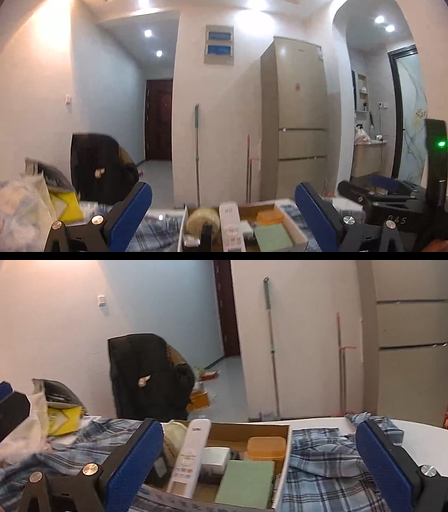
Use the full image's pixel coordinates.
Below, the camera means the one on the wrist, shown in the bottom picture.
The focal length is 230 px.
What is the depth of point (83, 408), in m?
0.539
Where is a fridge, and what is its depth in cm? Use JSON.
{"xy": [405, 292], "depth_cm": 101.2}
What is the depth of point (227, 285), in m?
4.396
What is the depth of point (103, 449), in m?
0.354
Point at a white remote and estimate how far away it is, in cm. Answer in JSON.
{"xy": [188, 458], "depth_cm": 29.8}
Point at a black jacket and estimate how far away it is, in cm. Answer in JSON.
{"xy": [147, 374], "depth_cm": 145.7}
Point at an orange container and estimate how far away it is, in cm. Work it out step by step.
Location: (266, 446)
Edges: (246, 448), (286, 448)
Apparent size = 286 - 246 = 40 px
True size ≈ 5.9 cm
Depth = focal length × true size / apparent size = 230 × 5.9 / 40 = 33.9 cm
